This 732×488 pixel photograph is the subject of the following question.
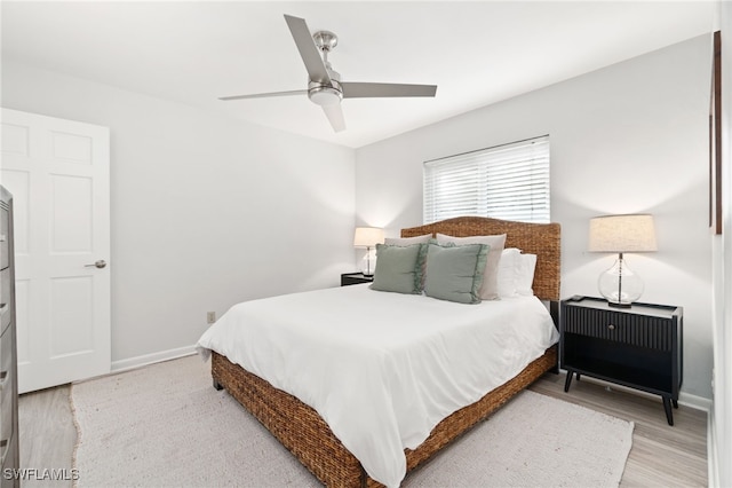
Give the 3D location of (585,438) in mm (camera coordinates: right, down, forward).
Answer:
(1276, 1129, 1979)

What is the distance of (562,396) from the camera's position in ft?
8.25

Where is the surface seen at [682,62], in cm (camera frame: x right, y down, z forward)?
(223, -128, 239)

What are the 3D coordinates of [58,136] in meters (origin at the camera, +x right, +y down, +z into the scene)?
(-2.50, -0.87, 2.76)

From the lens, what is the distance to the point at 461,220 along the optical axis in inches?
142

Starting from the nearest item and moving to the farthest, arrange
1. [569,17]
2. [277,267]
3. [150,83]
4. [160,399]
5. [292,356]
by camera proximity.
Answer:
[292,356]
[569,17]
[160,399]
[150,83]
[277,267]

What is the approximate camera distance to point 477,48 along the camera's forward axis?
8.02 feet

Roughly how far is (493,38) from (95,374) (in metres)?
4.12

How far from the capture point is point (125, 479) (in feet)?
5.53

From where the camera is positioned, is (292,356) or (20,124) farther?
(20,124)

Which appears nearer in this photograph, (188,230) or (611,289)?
(611,289)

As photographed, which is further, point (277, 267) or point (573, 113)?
point (277, 267)

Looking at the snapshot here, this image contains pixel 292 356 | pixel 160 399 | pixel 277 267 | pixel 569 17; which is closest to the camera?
pixel 292 356

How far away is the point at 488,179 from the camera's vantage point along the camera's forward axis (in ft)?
11.7

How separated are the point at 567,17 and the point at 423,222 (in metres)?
2.43

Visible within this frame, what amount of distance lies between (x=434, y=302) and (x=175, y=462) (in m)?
1.82

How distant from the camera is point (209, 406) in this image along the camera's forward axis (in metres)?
2.41

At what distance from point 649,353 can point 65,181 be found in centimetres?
478

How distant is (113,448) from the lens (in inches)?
75.9

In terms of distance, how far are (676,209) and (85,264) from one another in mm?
4636

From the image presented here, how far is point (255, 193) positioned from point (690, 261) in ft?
13.2

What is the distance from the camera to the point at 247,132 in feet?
13.0

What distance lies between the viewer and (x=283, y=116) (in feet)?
12.4
